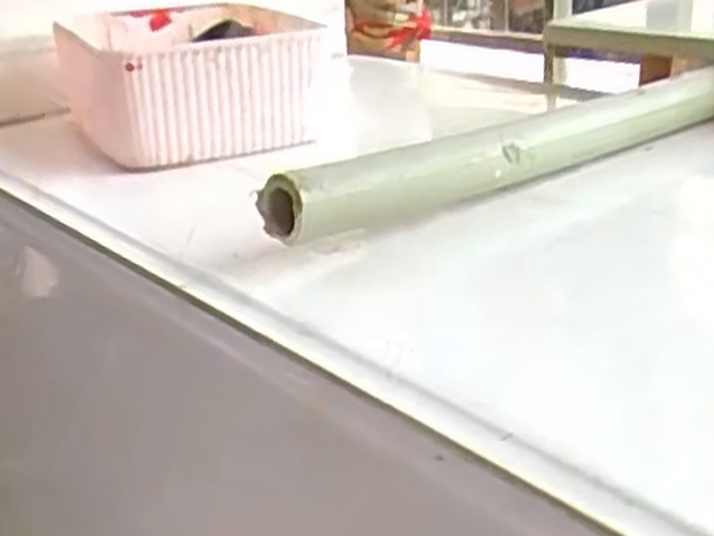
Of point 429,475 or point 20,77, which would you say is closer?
point 429,475

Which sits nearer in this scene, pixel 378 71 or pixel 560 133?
pixel 560 133

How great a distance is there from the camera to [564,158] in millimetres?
323

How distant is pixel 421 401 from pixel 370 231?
86 mm

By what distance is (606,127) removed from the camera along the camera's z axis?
33.5cm

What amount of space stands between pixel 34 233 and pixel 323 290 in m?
0.12

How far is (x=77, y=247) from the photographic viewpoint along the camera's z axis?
324mm

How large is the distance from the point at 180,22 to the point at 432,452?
334 millimetres

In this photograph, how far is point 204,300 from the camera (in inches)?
10.20

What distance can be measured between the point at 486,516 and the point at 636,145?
20.7 cm

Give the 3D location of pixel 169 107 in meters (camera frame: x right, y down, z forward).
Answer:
(-0.070, -0.060, 0.360)

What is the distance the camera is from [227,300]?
0.25 m

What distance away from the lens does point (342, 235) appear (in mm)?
269

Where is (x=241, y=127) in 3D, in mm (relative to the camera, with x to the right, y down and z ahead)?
(-44, -54, 367)

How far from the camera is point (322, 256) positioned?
0.891 feet

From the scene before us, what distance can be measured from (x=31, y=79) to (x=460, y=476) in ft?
0.99

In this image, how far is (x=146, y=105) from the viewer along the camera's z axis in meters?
0.36

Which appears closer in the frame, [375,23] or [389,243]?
[389,243]

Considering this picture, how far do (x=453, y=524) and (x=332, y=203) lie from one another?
9.5cm

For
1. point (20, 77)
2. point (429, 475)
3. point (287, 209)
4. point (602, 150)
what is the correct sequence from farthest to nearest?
point (20, 77)
point (602, 150)
point (287, 209)
point (429, 475)

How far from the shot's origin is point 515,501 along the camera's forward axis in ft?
0.58

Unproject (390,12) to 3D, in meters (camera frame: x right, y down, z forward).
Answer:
(0.024, -0.179, 0.670)

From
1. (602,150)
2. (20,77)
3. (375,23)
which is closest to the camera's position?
(602,150)
